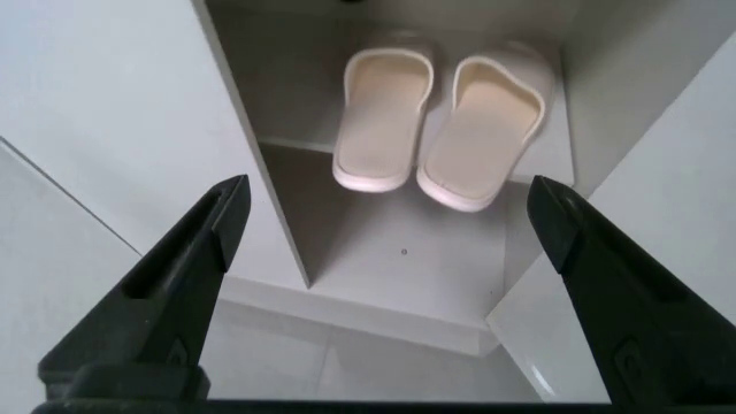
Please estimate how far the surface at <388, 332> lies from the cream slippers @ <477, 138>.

16.0in

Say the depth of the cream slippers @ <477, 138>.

13.8in

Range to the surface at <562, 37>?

16.9in

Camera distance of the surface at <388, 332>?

25.1in

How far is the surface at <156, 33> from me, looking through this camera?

8.8in

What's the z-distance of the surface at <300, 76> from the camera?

17.4in

